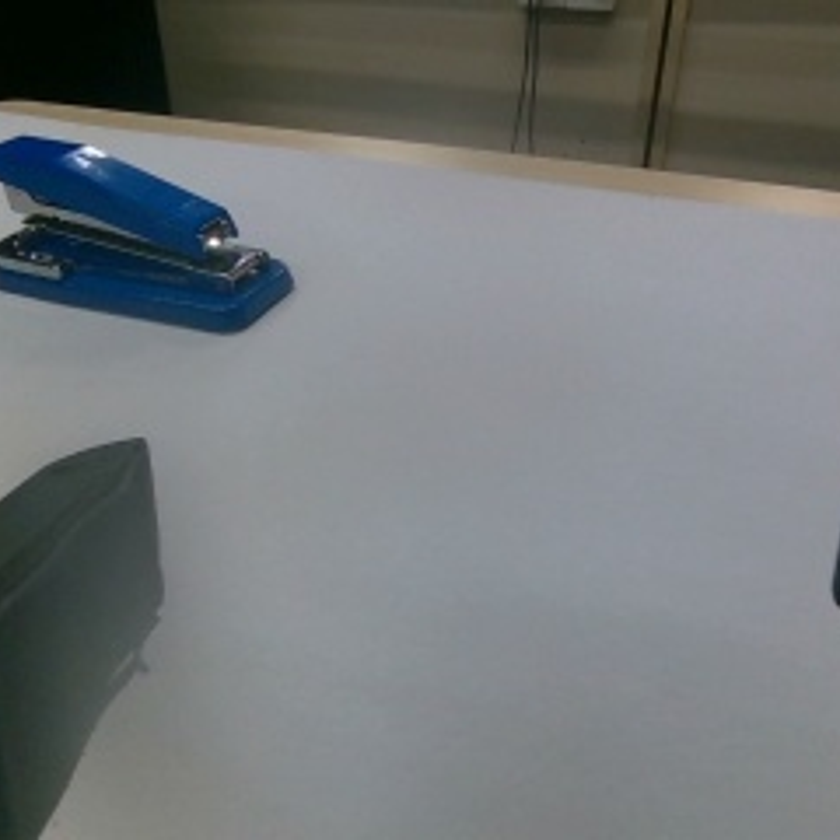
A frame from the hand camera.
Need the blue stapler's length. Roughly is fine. roughly 116 millimeters
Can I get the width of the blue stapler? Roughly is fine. roughly 58 millimeters
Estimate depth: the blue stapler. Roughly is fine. roughly 311 millimeters
